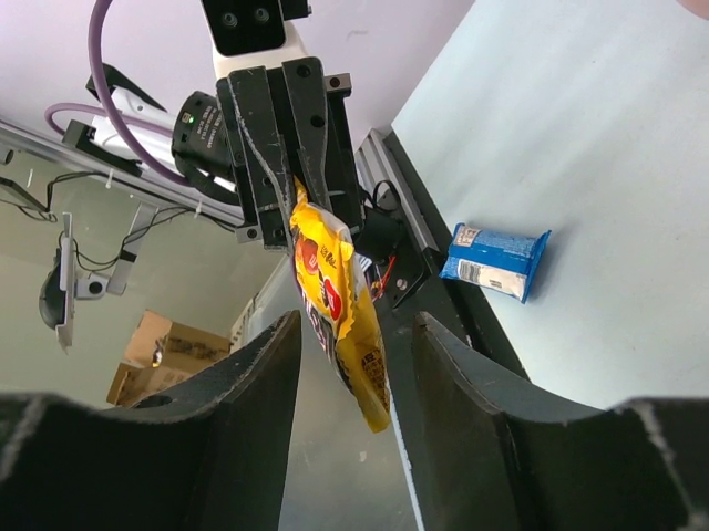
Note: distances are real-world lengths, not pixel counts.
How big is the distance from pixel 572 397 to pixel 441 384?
0.846ft

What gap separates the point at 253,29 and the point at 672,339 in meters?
0.315

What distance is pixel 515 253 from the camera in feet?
1.239

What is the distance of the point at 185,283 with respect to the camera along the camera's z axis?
4.245 ft

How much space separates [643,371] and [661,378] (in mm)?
12

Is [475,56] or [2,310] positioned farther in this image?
[2,310]

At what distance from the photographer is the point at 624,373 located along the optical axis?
0.283m

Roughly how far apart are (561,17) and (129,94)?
0.464 meters

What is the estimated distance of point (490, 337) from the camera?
403 millimetres

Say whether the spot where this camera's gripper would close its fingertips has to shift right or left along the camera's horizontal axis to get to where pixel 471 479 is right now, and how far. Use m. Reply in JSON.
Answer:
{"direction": "right", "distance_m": 0.020}

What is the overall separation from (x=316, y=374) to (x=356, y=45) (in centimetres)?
53.3

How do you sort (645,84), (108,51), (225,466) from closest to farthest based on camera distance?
1. (225,466)
2. (645,84)
3. (108,51)

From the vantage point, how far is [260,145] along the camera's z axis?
0.717 feet

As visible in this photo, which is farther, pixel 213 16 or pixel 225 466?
pixel 213 16

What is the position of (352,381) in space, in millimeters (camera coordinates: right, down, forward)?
(-2, 35, 133)

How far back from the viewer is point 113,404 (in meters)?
1.150

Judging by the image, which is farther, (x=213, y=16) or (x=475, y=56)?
(x=475, y=56)

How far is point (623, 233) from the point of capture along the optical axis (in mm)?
318

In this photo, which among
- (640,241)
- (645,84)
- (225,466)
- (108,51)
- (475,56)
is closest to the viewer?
(225,466)

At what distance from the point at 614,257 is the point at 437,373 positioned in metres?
0.275

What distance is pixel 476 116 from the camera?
0.539 metres

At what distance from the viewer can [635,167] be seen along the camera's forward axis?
0.329 meters

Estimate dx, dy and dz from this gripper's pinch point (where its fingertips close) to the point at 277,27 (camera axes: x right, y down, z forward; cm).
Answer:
(-4.7, -15.8, 10.2)

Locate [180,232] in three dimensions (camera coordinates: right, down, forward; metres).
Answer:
(-0.506, -0.100, 1.219)

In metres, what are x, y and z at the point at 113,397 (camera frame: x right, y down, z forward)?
(-0.668, 0.353, 1.166)

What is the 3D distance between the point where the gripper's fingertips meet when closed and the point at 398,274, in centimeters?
39.8

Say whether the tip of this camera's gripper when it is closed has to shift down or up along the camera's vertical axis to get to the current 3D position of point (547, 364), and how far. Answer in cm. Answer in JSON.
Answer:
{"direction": "down", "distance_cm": 5.8}
